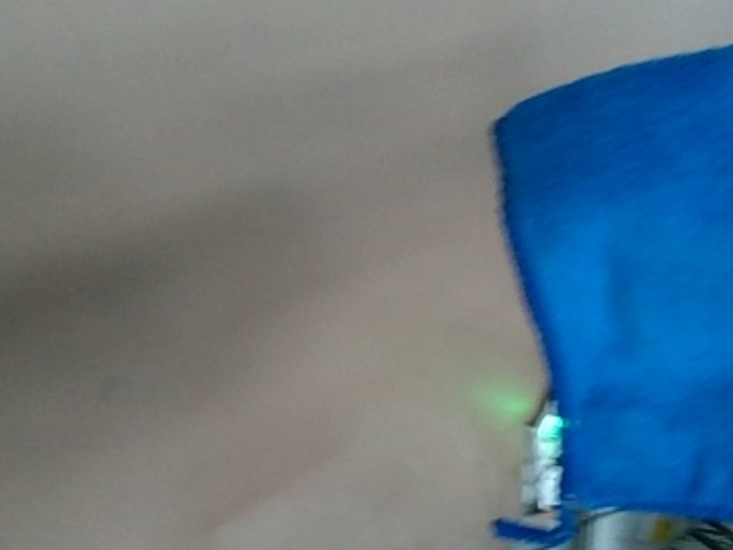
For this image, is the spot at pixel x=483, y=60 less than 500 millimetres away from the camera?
nope
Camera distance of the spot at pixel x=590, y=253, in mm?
Its depth is about 270 millimetres.
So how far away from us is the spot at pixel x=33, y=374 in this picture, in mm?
Approximately 550 millimetres.
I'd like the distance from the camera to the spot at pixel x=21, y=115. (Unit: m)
Looks like 0.514 metres.
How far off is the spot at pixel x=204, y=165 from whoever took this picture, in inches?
It's roughly 24.3 inches from the lens.
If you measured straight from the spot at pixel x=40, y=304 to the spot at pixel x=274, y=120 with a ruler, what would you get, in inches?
They're about 9.3 inches apart.
